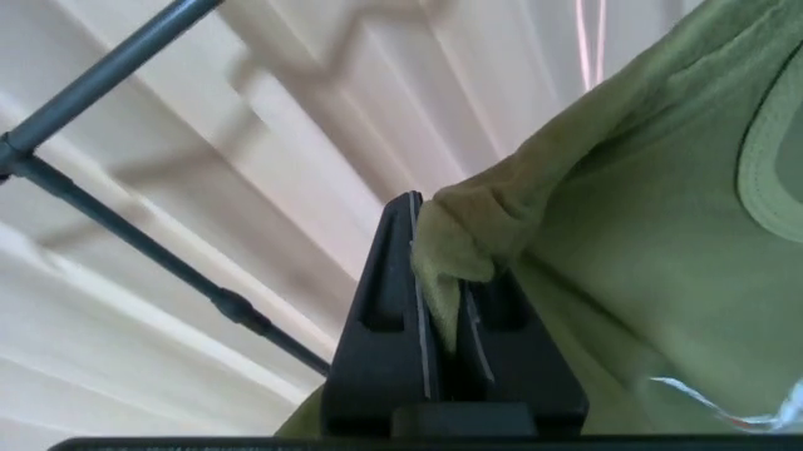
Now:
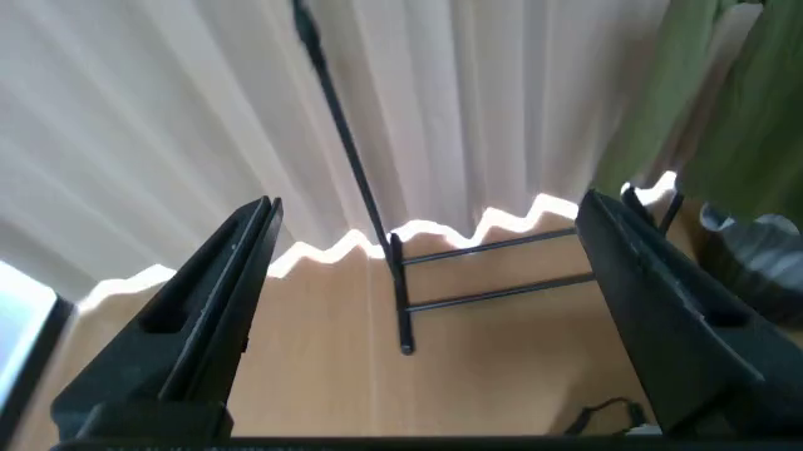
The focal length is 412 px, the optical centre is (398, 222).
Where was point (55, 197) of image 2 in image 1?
out of view
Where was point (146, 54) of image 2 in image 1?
[107, 347]
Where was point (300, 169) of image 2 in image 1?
[301, 381]
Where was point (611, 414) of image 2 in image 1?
out of view
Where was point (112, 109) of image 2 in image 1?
[95, 400]
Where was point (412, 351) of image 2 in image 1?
out of view
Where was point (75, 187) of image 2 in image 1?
out of view
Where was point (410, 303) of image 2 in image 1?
out of view
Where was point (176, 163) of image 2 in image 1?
[177, 419]
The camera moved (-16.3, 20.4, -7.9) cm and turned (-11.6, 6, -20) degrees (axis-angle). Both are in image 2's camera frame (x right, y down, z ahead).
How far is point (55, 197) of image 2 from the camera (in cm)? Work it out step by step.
In image 1: out of view, so can't triangulate
Depth by eye ≈ 112.8 cm
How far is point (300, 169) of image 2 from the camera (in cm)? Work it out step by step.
In image 1: (301, 381)
Lens distortion: small
With the camera's turn undone = (301, 381) rotated by (11.6, -6, 20) degrees = (226, 248)
Disparity in y = 248 − 169 = 79 px
Pixels from centre = 248 − 222 = 26 px
Depth = (focal length × move down − pixels from centre × move ahead) ÷ disparity = (412 × 20.4 − 26 × (-7.9)) ÷ 79 = (8404.8 − (-205.4)) ÷ 79 = 8610.2 ÷ 79 = 109.0 cm
